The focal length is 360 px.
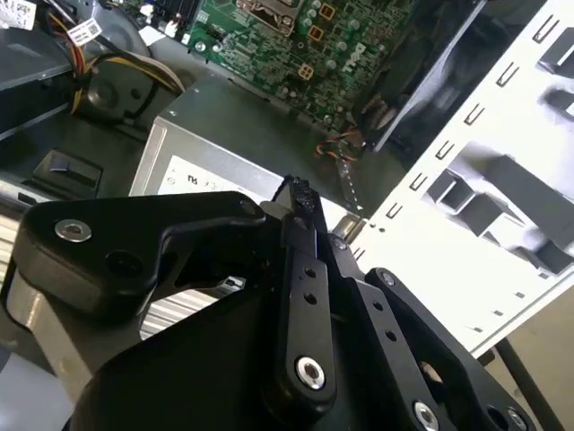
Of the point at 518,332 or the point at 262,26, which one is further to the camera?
the point at 518,332

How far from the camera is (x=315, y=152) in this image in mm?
293

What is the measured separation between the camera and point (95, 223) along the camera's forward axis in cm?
7.6

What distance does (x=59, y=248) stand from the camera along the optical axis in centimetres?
6.6

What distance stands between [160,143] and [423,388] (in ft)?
0.617

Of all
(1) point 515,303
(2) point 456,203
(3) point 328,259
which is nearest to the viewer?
(3) point 328,259

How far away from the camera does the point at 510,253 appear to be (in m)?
0.438

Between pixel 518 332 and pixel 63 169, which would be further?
pixel 518 332

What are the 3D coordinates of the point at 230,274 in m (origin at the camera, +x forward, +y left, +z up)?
(0.108, 0.017, -0.018)

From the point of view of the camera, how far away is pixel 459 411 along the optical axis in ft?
0.261

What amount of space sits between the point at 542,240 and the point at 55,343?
1.645 feet

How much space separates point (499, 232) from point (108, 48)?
45.4 centimetres

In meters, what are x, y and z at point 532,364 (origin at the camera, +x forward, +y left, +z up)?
(1.856, -1.302, -0.789)

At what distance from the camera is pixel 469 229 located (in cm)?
42.3

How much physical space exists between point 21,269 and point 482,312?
1.830 feet

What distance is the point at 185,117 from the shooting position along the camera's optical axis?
0.713ft

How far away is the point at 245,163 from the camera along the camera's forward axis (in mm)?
215

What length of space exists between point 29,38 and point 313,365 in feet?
1.126

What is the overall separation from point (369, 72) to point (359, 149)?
0.253ft

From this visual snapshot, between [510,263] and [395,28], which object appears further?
[510,263]

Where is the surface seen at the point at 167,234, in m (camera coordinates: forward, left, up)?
(0.084, 0.028, -0.005)

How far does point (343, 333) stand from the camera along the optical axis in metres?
0.088

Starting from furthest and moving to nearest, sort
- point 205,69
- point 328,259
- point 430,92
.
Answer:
1. point 205,69
2. point 430,92
3. point 328,259
